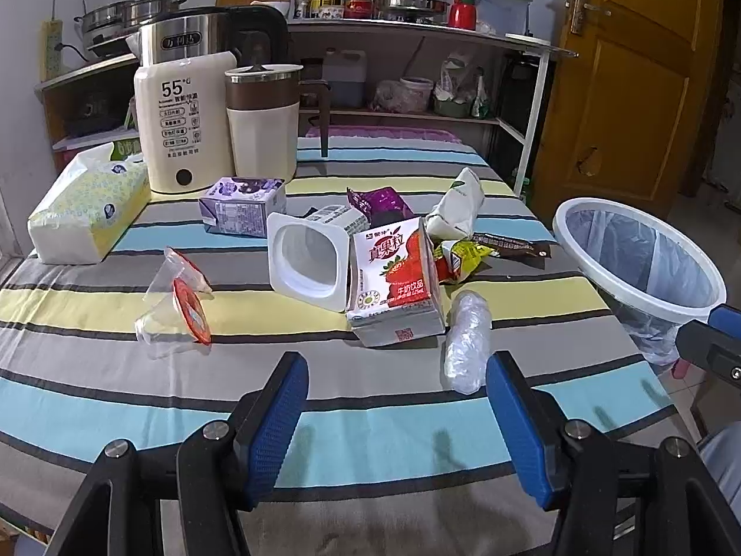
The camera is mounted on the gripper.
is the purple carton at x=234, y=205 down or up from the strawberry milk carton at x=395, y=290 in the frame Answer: up
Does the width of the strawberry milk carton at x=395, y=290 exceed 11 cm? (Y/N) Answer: N.
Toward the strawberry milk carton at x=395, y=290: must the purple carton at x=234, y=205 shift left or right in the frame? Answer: right
